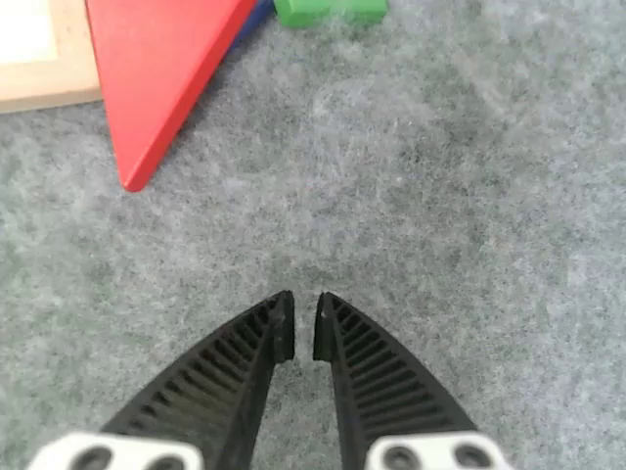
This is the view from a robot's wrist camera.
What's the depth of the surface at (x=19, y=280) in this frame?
12.9 cm
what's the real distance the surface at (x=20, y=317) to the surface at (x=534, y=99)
18.0 cm
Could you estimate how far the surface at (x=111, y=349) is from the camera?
13.1 cm
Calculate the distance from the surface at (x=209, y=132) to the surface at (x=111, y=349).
7.1 cm
